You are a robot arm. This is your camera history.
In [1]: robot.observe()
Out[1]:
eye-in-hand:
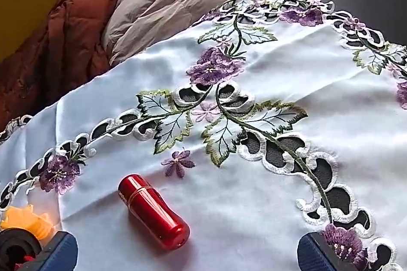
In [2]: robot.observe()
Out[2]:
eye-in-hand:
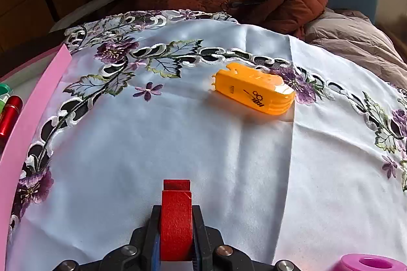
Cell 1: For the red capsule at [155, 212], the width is 0.024 meters.
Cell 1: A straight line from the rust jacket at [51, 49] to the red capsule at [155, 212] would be 0.497 meters long.
